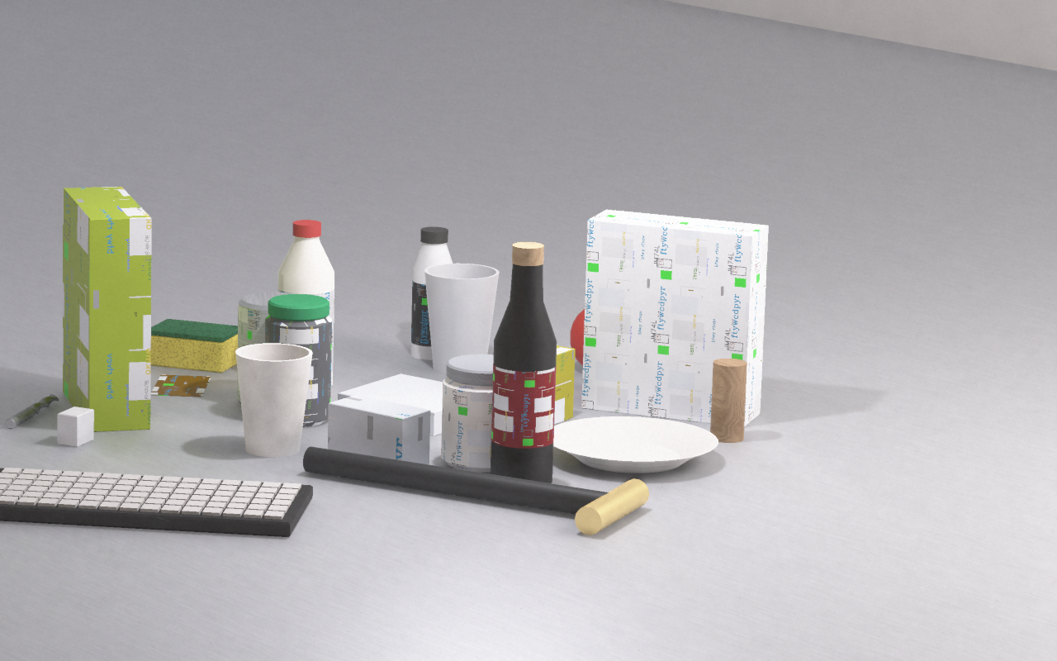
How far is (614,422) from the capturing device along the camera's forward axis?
11.934 ft

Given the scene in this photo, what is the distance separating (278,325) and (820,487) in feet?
1.875

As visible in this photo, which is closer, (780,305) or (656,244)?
(656,244)

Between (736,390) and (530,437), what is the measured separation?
0.923 feet

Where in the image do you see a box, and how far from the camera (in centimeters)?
(670, 312), 370.3 centimeters

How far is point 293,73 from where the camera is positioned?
5.796 meters

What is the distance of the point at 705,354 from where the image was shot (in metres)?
3.699

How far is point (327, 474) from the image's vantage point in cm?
347.2

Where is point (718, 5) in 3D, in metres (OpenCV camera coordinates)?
(0.348, -0.596, 6.640)

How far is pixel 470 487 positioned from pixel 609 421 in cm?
27.8

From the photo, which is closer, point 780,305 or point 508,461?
point 508,461

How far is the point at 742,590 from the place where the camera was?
315.7cm

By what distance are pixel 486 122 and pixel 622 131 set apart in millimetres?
206

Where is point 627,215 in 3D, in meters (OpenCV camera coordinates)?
(0.102, -0.119, 3.740)

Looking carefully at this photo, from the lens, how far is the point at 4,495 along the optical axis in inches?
130.72

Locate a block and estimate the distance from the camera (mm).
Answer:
(75, 426), 3548 mm

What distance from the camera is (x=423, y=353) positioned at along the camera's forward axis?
3946mm

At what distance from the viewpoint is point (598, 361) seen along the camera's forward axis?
374.1 cm

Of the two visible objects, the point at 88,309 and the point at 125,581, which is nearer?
the point at 125,581
